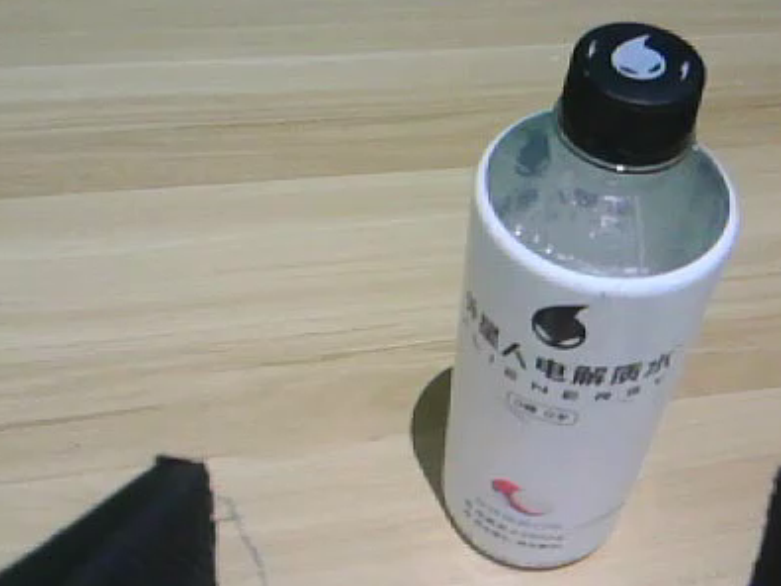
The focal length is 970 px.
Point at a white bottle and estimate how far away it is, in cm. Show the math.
Position in the image: (578, 377)
Edges: (467, 249), (690, 341)
Span in pixels = √((690 − 467)² + (341 − 249)²) = 241 px
Actual span ≈ 6.0 cm
Depth = focal length × actual span / span in pixels = 970 × 6.0 / 241 = 24.1 cm
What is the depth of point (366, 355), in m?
0.38
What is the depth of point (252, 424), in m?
0.36
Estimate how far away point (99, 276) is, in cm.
39.8
